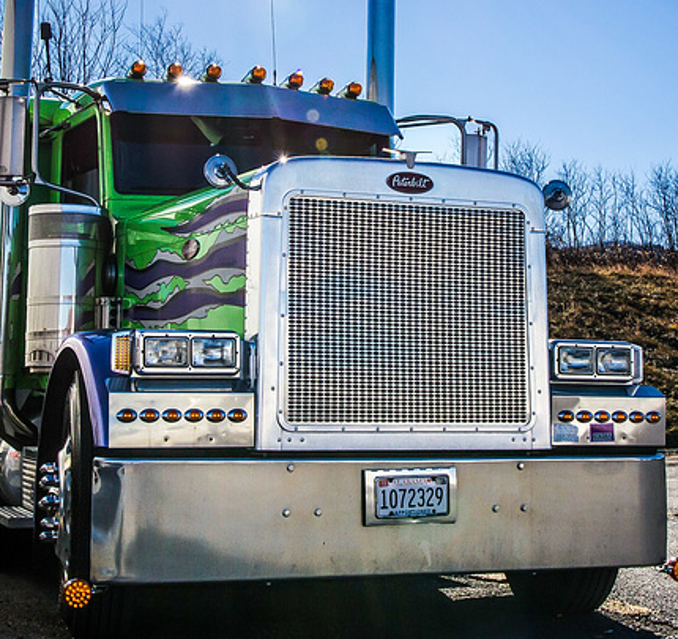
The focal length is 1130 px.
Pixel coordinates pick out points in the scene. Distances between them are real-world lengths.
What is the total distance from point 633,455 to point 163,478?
227 centimetres

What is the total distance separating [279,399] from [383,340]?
21.7 inches

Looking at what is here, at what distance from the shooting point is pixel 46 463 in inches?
223

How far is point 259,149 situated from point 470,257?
1.96 m

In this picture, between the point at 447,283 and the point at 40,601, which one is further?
the point at 40,601

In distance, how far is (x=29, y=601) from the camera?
618 cm

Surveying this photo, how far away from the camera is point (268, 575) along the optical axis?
4.70 meters

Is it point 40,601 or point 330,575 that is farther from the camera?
point 40,601

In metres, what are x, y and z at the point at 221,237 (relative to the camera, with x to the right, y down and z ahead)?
(-0.56, -0.39, 5.42)

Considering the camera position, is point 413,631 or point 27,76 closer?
point 413,631

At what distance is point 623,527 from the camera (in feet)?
17.3

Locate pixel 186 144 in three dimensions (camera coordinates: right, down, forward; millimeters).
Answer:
(-887, -1020, 6548)

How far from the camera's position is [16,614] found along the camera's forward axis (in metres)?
5.83

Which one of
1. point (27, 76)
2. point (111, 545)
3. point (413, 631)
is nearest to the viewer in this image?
point (111, 545)

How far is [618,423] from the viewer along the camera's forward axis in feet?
17.8

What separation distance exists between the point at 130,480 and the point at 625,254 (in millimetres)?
38525

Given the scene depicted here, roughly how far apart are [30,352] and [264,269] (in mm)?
2032

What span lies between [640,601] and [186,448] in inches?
119

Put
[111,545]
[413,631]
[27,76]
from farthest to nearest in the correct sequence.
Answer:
1. [27,76]
2. [413,631]
3. [111,545]

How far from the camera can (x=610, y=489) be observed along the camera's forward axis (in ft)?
17.4

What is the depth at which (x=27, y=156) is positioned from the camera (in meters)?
6.89

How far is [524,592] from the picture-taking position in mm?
6181

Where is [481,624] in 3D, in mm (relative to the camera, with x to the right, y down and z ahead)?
(718, 1533, 5785)
